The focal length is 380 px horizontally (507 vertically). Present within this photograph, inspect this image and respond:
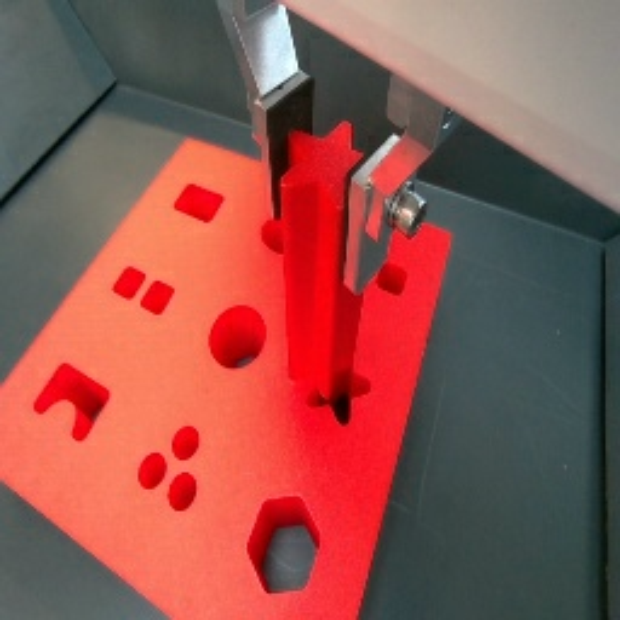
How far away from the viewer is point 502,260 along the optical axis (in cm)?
31.5

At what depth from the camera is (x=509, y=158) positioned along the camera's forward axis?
12.41 inches

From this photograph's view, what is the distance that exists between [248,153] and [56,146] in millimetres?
219

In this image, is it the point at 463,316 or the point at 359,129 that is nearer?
the point at 463,316

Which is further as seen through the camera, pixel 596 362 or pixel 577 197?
pixel 577 197

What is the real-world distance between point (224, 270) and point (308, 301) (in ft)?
0.401

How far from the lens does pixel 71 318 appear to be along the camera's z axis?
0.820 feet

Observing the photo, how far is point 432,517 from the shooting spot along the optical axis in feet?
0.759

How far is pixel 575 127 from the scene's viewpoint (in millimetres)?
61

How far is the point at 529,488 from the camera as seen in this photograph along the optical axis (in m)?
0.236

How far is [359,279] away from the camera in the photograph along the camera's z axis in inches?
5.09

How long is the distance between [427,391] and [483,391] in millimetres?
39

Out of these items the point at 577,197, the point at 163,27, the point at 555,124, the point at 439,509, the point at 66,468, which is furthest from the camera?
the point at 163,27

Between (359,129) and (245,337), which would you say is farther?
(359,129)

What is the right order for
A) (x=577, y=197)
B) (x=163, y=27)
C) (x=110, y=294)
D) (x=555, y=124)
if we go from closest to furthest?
(x=555, y=124)
(x=110, y=294)
(x=577, y=197)
(x=163, y=27)

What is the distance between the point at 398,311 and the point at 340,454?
0.080 metres

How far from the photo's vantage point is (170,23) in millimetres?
385

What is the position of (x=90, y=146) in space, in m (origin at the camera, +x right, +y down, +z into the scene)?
(-0.236, -0.136, 0.417)

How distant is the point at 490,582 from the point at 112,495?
213 mm

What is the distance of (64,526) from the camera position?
19.2 centimetres

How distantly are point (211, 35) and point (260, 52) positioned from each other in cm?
29.9

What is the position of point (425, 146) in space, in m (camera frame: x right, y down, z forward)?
(0.033, -0.033, 0.102)

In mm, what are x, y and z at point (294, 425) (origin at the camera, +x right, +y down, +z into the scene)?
(-5, 48, 210)
